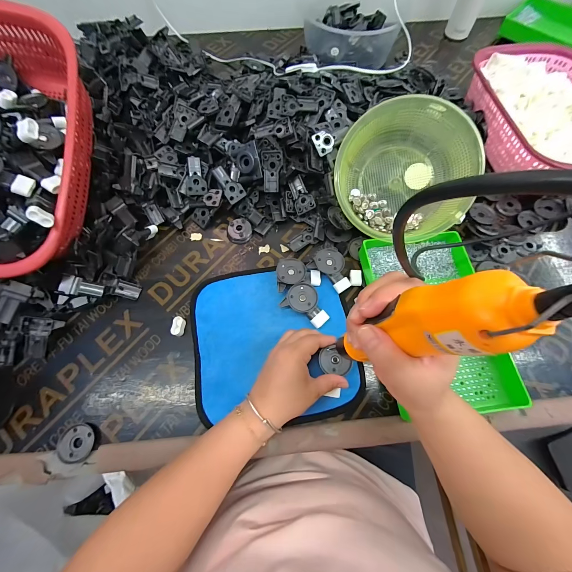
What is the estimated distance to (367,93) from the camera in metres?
0.457

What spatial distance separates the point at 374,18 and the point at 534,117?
0.407m

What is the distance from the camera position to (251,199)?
0.453 metres

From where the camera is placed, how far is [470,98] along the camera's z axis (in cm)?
49.9

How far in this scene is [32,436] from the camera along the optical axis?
331 millimetres

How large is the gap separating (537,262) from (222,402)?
51.7cm

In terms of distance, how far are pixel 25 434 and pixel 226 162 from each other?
18.47 inches

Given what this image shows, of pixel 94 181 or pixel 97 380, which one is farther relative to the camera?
pixel 94 181

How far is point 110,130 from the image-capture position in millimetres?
440

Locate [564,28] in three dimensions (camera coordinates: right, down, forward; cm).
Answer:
(66.8, -61.6, 62.9)

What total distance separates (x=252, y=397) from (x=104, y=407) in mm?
208

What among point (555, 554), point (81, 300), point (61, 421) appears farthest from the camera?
point (81, 300)

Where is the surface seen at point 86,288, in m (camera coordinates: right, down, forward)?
(-0.289, 0.004, 0.381)

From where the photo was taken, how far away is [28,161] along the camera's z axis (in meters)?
0.334

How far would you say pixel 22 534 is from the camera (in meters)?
0.617

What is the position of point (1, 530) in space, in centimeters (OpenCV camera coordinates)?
(-62.9, 54.2, 58.2)

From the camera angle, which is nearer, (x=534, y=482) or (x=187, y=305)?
(x=534, y=482)

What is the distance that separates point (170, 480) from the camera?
25.7 cm

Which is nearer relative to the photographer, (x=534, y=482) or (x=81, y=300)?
(x=534, y=482)

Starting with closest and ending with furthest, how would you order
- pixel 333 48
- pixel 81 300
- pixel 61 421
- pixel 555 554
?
pixel 555 554
pixel 61 421
pixel 81 300
pixel 333 48

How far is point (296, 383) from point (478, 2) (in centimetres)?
88.8

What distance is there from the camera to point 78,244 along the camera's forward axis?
0.373 m

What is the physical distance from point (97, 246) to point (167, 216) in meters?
0.109
